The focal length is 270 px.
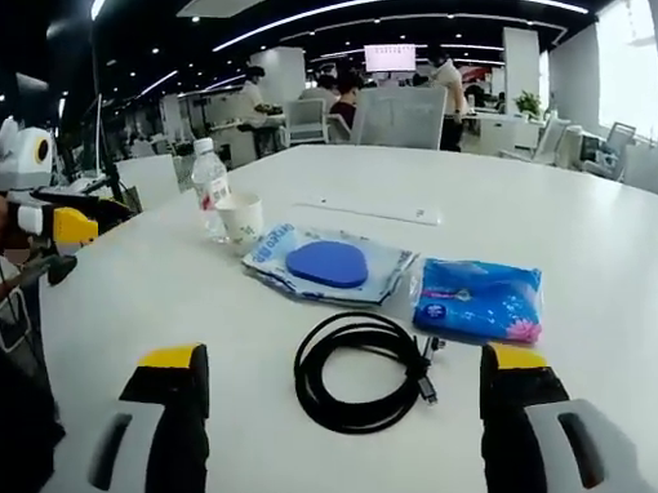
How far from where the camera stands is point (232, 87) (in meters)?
4.74

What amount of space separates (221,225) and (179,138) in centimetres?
555.2

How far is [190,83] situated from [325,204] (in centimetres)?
595.5

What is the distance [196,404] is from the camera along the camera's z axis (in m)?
0.07

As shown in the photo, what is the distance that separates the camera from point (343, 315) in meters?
0.27

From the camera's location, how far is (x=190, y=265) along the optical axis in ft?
1.32

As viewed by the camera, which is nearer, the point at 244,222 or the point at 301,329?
the point at 301,329

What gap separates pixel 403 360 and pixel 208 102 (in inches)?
234.90

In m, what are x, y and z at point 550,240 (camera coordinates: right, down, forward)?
(0.374, -0.002, 0.352)

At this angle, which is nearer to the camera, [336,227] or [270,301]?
[270,301]

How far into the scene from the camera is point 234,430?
7.02 inches

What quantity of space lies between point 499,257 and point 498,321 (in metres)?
0.15

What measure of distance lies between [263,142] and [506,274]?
3856 mm

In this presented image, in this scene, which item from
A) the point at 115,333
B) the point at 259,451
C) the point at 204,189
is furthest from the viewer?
the point at 204,189

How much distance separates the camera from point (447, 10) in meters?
3.13

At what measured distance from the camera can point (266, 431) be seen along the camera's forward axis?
178 millimetres

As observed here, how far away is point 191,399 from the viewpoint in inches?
2.85

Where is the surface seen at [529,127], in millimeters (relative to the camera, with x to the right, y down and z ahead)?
(2329, -1344, 2311)

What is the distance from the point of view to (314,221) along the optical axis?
0.50 m

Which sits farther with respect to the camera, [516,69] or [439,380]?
[516,69]

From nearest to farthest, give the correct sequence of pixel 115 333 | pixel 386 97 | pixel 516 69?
pixel 115 333 < pixel 386 97 < pixel 516 69

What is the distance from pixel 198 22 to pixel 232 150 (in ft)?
8.02

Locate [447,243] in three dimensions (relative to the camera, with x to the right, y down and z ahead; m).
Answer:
(0.178, -0.003, 0.387)
